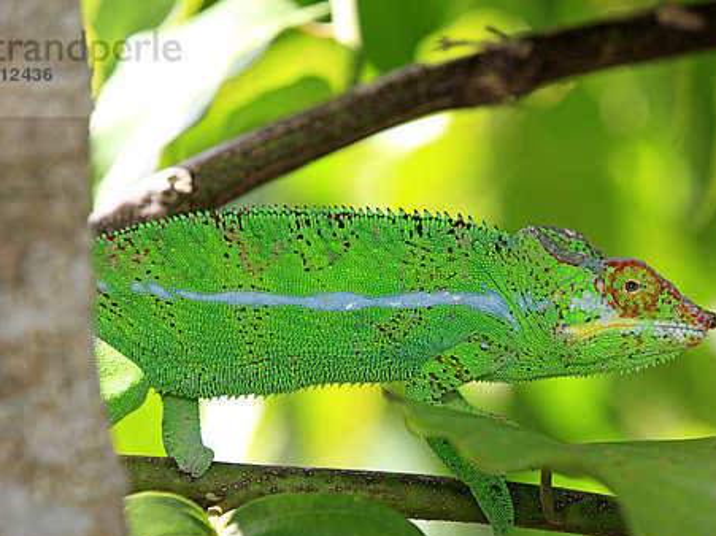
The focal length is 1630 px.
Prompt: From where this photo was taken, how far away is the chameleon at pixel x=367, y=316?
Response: 51 cm

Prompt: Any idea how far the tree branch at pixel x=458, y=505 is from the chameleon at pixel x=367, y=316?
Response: 7 cm

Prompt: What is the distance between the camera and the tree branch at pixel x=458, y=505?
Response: 47 cm

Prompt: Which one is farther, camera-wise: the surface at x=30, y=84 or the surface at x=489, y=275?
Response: the surface at x=489, y=275

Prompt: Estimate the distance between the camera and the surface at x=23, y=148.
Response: 31 cm

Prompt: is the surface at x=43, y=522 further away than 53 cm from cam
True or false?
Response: false

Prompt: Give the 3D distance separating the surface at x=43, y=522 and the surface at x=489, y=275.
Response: 23 cm

